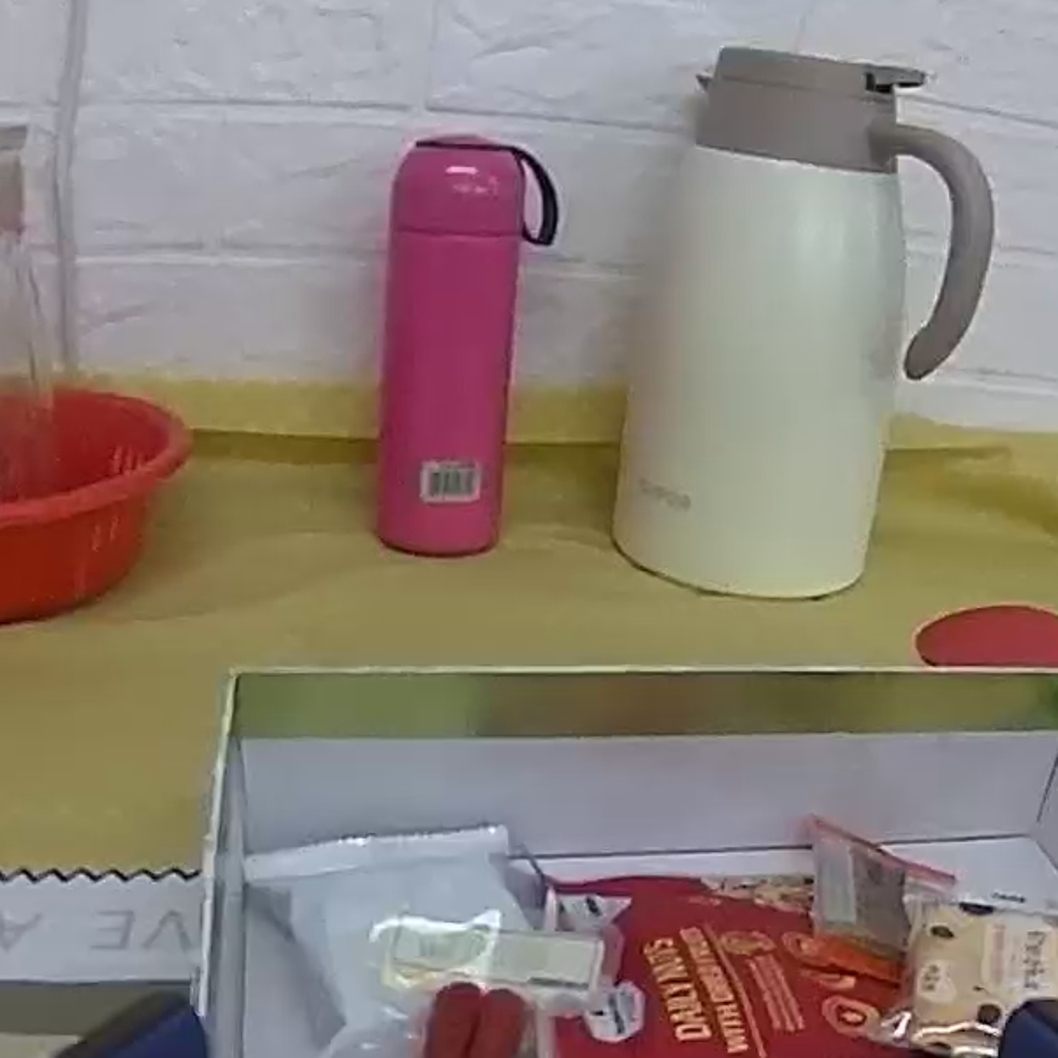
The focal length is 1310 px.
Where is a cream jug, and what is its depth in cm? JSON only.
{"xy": [788, 326], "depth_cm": 57.5}
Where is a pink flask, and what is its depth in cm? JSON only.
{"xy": [454, 343], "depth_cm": 59.0}
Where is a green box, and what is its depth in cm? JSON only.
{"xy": [656, 700], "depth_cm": 39.4}
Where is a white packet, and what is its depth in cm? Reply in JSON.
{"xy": [392, 934], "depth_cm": 32.4}
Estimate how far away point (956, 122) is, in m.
0.66
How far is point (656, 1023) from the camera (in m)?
0.31
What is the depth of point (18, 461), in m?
0.53
